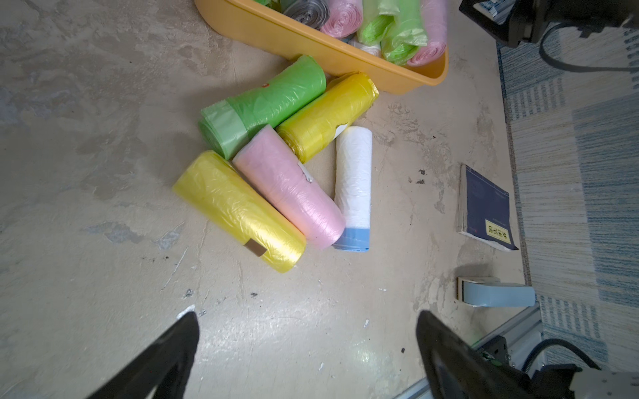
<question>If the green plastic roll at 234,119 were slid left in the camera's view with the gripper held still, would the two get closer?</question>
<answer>no</answer>
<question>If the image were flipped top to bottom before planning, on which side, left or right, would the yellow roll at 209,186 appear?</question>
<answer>left</answer>
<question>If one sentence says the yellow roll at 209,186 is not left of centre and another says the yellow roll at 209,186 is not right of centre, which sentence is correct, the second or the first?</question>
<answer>the second</answer>
